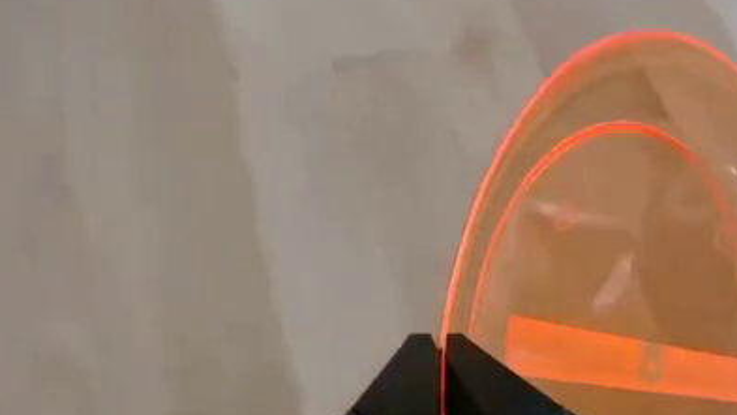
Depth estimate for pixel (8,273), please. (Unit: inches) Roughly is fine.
Maybe 9 in.

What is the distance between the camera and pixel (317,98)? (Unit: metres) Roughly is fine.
Approximately 0.27 m.

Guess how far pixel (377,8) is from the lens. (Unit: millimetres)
Depth: 299 mm.

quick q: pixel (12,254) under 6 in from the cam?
nope

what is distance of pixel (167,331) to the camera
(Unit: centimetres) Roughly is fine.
It's roughly 23 cm from the lens.

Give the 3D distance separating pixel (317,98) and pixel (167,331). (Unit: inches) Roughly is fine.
About 5 in apart.

